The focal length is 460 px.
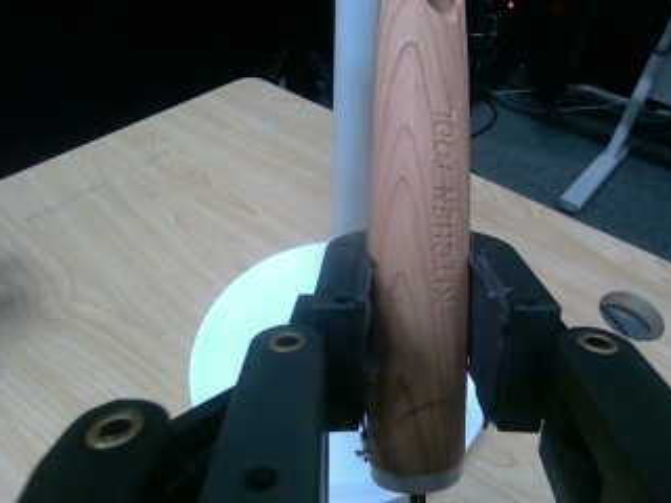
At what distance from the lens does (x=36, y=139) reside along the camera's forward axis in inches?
50.26

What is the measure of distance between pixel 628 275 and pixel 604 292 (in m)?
0.03

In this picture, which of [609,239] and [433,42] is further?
[609,239]

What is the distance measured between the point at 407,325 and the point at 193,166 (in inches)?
17.64

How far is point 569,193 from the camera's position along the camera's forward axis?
1.39m

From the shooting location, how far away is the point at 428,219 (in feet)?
0.29

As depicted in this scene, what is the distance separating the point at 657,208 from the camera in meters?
1.37

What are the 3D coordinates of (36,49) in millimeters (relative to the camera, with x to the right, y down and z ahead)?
(-731, -497, 1168)

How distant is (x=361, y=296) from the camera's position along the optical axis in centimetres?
8.0

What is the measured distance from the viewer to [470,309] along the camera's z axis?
0.303 feet

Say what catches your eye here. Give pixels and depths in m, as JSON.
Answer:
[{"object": "pole", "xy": [351, 116], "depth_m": 0.301}, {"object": "handle", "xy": [420, 229], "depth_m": 0.090}]

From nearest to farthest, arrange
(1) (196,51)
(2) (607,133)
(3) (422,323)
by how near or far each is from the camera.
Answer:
1. (3) (422,323)
2. (1) (196,51)
3. (2) (607,133)

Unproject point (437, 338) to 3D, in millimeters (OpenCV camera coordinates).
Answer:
(20, 17, 89)

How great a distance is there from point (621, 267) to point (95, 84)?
139.4 centimetres

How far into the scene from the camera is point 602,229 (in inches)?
51.40

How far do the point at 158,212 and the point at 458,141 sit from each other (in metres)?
0.40

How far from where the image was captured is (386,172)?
0.09 m

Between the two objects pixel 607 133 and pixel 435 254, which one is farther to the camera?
pixel 607 133
